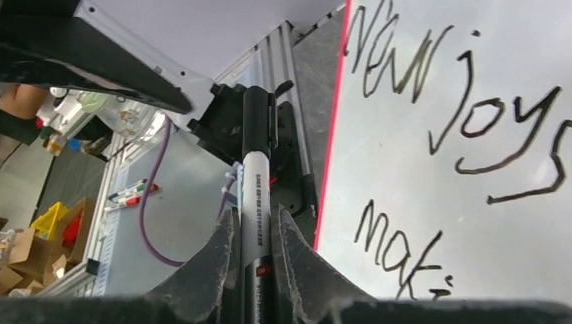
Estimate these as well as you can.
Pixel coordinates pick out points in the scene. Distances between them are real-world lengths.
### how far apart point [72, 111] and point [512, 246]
The distance is about 53.5 in.

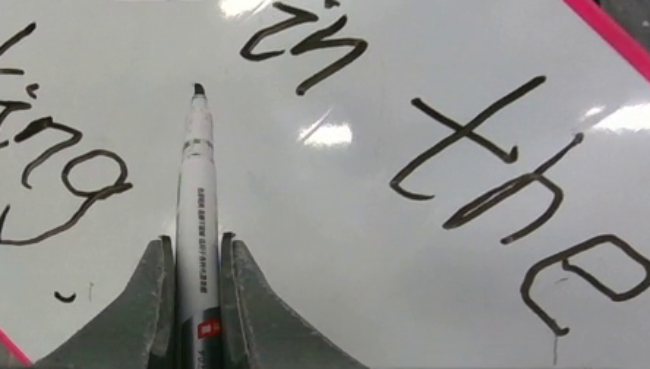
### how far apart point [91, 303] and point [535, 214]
The distance is about 7.9 in.

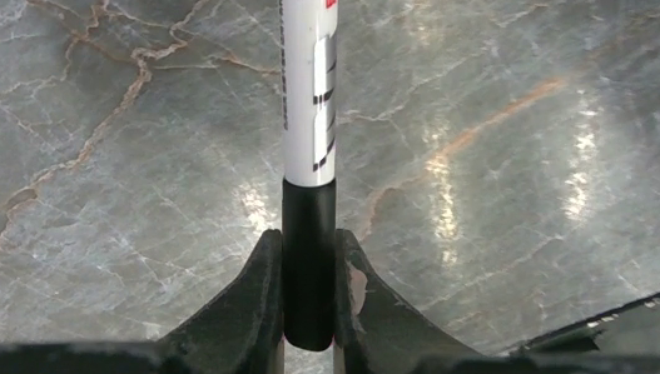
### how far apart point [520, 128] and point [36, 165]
The distance is about 6.2 in.

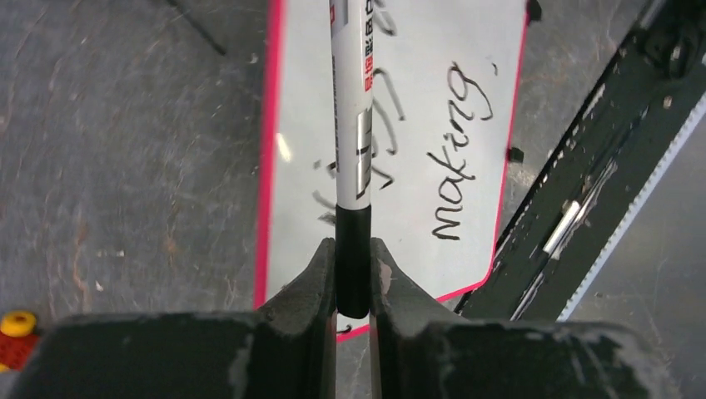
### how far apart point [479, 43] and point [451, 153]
The distance is about 4.1 in.

